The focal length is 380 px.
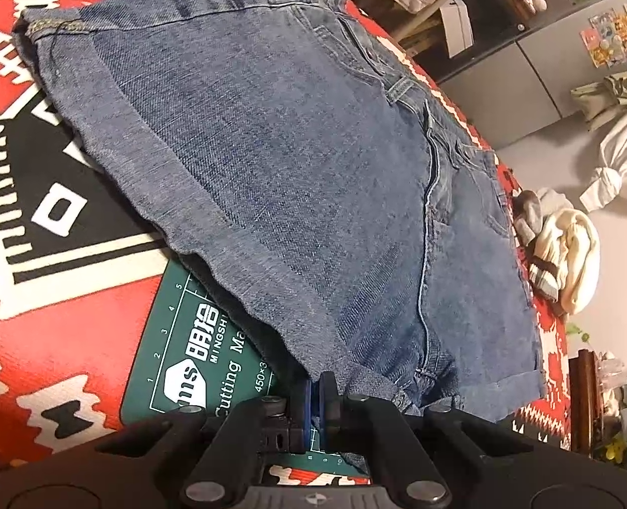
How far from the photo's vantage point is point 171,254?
0.15 meters

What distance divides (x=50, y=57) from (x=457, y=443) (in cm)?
22.3

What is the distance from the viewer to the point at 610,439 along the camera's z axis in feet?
2.07

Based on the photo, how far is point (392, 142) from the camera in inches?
11.40

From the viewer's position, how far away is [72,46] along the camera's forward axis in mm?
139

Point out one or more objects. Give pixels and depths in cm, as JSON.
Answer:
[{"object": "green cutting mat", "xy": [197, 362], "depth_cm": 14.3}]

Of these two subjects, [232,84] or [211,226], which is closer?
[211,226]

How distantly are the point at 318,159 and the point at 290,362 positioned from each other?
123mm

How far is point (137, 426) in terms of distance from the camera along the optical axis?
78 millimetres

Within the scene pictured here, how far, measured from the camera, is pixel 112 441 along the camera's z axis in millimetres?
69

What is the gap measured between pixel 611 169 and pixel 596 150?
294 millimetres

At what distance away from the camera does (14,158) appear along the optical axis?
4.57 inches

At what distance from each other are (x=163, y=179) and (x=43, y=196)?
0.177 ft

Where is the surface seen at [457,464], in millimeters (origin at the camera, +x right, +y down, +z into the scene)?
(32, 46, 69)

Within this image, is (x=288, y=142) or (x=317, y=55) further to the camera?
(x=317, y=55)

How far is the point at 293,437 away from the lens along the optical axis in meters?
0.10

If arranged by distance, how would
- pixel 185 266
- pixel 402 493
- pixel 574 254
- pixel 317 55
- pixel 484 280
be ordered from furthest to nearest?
pixel 574 254, pixel 484 280, pixel 317 55, pixel 185 266, pixel 402 493

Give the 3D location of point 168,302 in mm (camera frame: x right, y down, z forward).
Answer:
(-59, 19, 144)
